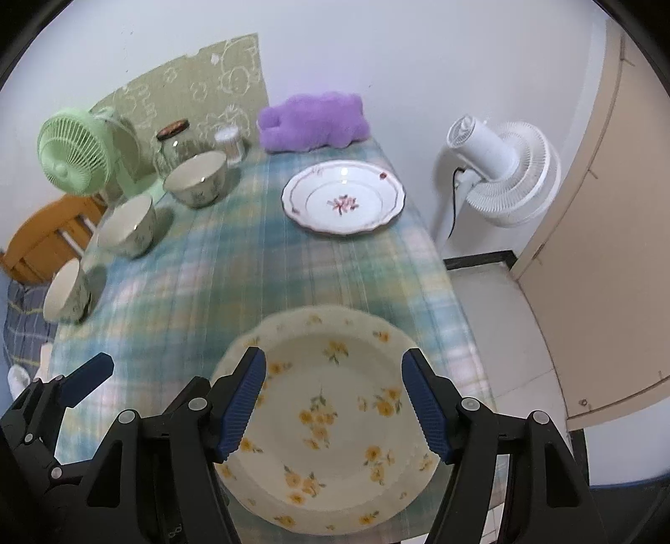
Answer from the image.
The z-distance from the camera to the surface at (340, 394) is 21 centimeters.
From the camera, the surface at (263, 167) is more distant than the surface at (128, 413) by 42 centimeters.
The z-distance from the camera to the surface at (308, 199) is 38 centimeters.
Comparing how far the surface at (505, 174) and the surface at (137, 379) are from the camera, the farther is the surface at (505, 174).
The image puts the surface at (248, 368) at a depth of 9 centimeters.
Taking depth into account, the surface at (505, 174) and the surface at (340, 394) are 56 centimeters apart.
